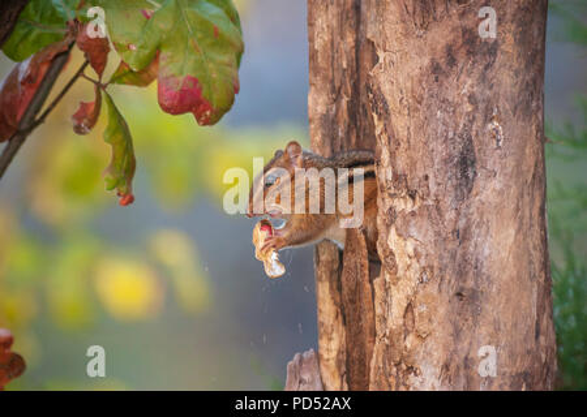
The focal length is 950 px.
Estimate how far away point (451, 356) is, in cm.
45.3
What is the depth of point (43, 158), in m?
0.675
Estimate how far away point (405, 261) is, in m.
0.457
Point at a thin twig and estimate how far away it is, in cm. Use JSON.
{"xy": [60, 95], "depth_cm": 49.0}
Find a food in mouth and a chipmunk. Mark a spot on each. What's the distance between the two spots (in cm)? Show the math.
Food in mouth: pixel (268, 253), depth ≈ 51.3 cm
Chipmunk: pixel (325, 194), depth ≈ 52.0 cm
Difference in the image plane ≈ 4.4 cm
Depth difference = 52.0 − 51.3 = 0.7 cm
Total distance = √(difference in the image plane² + depth difference²) = √(4.4² + 0.7²) = 4.5 cm
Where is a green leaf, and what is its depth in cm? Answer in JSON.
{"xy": [119, 154], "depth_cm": 50.7}
